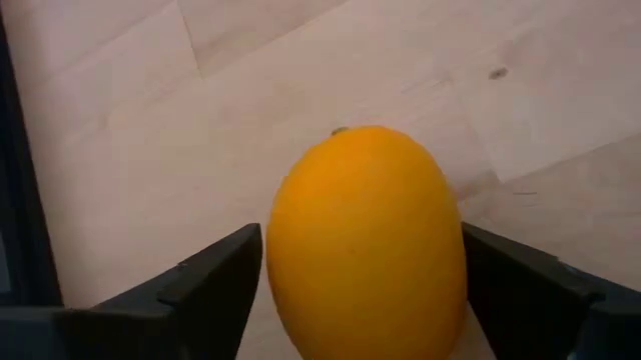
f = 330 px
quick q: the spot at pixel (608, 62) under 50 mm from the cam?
No
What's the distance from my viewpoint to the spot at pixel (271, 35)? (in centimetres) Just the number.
14.3
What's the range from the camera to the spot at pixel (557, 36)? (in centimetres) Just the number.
11.2
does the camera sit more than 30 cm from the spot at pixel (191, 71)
No
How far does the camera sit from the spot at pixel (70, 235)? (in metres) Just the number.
0.166
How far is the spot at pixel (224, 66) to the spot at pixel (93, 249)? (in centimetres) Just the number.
11.3
